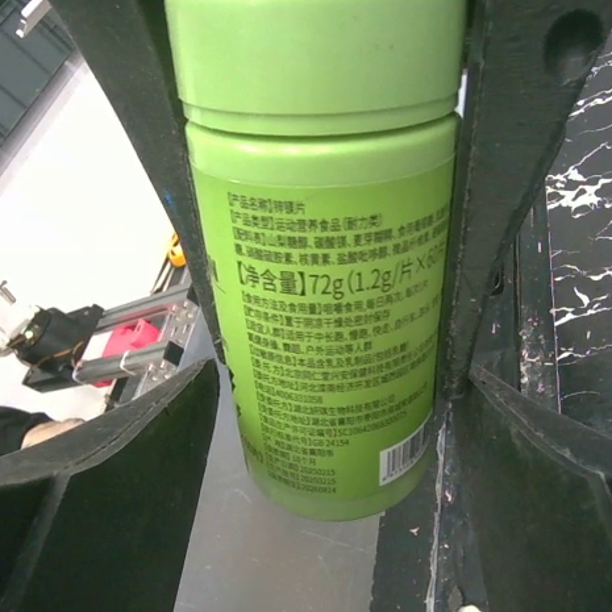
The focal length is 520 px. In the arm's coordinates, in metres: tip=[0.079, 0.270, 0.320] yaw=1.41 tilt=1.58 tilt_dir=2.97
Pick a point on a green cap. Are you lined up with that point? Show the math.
Green cap: at (320, 62)
Going straight down, the gripper lands at: (332, 369)
Error right in the picture ≈ 0.051 m, ignoring height (the point only appears left of the landing spot because of the viewpoint)
Error up in the picture ≈ -0.014 m, ignoring height (the point only appears above the landing spot because of the viewpoint)
Picture right, in the arm's axes = (cos(yaw), sin(yaw)) = (cos(1.41), sin(1.41)) = (0.160, 0.987)
Picture up, in the arm's axes = (-sin(yaw), cos(yaw)) = (-0.987, 0.160)
Move = error right * picture right + error up * picture up = 0.051 * (0.160, 0.987) + (-0.014) * (-0.987, 0.160) = (0.022, 0.048) m
Goal = tip + move = (0.079, 0.270) + (0.022, 0.048) = (0.101, 0.318) m
Length of the move = sqrt(0.022^2 + 0.048^2) = 0.053 m
Lined up (within 0.02 m)? 0.053 >= 0.02, so no
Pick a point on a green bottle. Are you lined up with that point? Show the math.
Green bottle: at (317, 95)
Going straight down, the gripper lands at: (332, 369)
Error right in the picture ≈ 0.048 m, ignoring height (the point only appears left of the landing spot because of the viewpoint)
Error up in the picture ≈ -0.015 m, ignoring height (the point only appears above the landing spot because of the viewpoint)
Picture right, in the arm's axes = (cos(yaw), sin(yaw)) = (cos(1.41), sin(1.41)) = (0.160, 0.987)
Picture up, in the arm's axes = (-sin(yaw), cos(yaw)) = (-0.987, 0.160)
Move = error right * picture right + error up * picture up = 0.048 * (0.160, 0.987) + (-0.015) * (-0.987, 0.160) = (0.022, 0.045) m
Goal = tip + move = (0.079, 0.270) + (0.022, 0.045) = (0.101, 0.315) m
Length of the move = sqrt(0.022^2 + 0.045^2) = 0.050 m
Lined up (within 0.02 m)? 0.050 >= 0.02, so no
